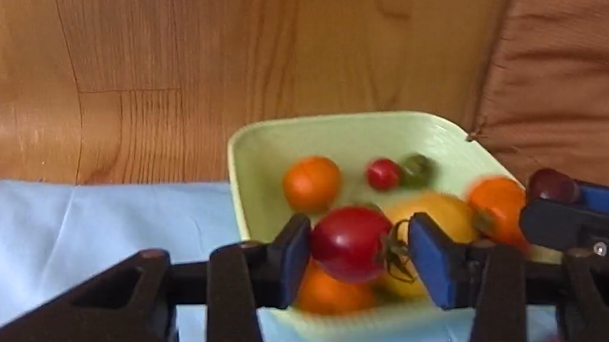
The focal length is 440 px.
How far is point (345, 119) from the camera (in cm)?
32.7
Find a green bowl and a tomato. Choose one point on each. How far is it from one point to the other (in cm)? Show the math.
Green bowl: pixel (261, 147), depth ≈ 29.9 cm
Tomato: pixel (350, 243), depth ≈ 14.4 cm
Offset across the image ≈ 7.1 cm
Depth offset = 29.9 − 14.4 = 15.5 cm
Total distance = √(offset across the image² + depth offset²) = √(7.1² + 15.5²) = 17.0 cm
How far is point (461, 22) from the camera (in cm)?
35.1
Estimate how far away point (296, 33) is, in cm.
32.4
